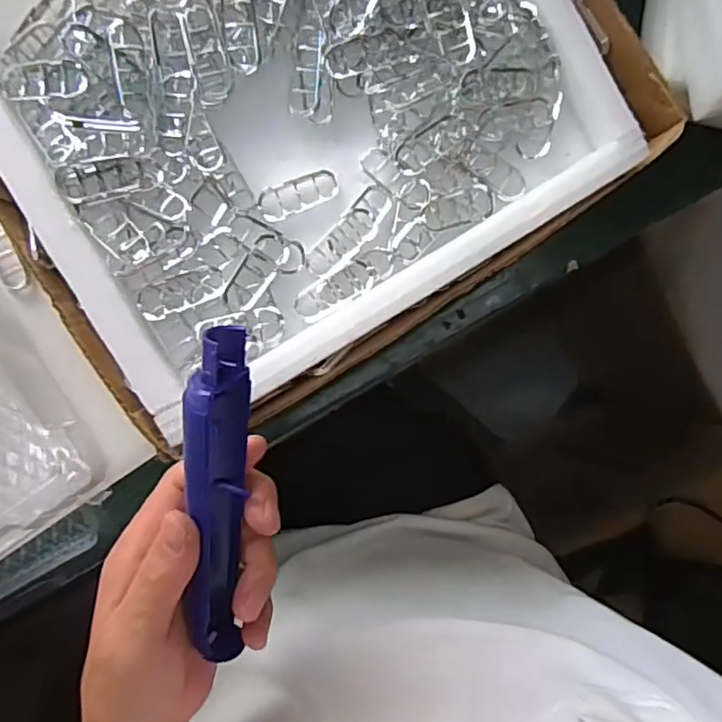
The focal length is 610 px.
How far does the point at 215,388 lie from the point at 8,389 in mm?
199

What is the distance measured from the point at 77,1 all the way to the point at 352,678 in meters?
0.428

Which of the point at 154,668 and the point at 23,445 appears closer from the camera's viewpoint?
the point at 154,668

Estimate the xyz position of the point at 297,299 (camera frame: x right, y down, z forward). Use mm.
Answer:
(-39, -39, 374)

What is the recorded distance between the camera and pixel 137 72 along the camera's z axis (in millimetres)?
357

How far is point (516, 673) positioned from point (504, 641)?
0.105 ft

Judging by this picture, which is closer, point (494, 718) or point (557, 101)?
point (494, 718)

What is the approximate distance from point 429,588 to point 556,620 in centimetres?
9.6

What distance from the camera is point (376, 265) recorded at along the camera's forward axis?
38.3cm

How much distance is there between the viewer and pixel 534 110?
392 millimetres

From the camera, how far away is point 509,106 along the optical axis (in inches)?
15.33

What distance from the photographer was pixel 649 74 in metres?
0.409

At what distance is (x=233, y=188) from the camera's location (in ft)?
1.216

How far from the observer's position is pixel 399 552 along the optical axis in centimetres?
48.8

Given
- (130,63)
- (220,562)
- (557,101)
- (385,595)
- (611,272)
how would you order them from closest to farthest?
(220,562), (130,63), (557,101), (385,595), (611,272)

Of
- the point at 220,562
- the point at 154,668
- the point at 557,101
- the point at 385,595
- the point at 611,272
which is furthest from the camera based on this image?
the point at 611,272

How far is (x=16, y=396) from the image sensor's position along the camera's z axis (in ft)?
1.232

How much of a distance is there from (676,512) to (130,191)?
586 millimetres

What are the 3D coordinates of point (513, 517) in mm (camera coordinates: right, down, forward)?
(144, 146, 573)

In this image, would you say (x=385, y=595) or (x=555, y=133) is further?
(x=385, y=595)

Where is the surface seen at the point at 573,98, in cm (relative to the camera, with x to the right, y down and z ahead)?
(13.9, -17.3, 39.5)

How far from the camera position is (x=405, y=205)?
15.20 inches

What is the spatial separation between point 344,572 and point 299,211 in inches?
10.60
